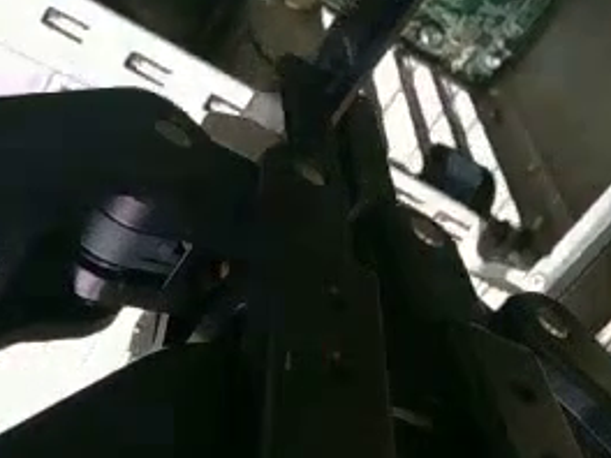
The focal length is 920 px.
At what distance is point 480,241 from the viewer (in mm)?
251

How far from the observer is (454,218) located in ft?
0.803

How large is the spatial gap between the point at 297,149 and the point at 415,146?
18.7cm

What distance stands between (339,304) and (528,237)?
20.0 centimetres

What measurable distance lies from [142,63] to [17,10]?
1.25 inches

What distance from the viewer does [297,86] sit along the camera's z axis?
0.144 meters

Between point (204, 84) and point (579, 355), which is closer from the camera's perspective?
point (579, 355)

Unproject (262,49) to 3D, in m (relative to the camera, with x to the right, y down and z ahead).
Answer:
(-0.013, -0.054, 0.271)

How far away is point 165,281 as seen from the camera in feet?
0.356

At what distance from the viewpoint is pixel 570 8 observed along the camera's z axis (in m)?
0.366

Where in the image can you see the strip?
(348,31)

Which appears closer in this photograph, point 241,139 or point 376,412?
point 376,412

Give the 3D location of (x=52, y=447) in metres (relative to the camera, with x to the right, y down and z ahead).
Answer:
(-0.020, 0.017, 0.072)

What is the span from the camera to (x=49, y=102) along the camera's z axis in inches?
4.08

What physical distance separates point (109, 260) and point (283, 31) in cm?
21.5

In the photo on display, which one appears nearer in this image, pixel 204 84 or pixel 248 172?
pixel 248 172

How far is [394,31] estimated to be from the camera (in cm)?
14.6

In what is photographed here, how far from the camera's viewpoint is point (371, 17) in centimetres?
15.2
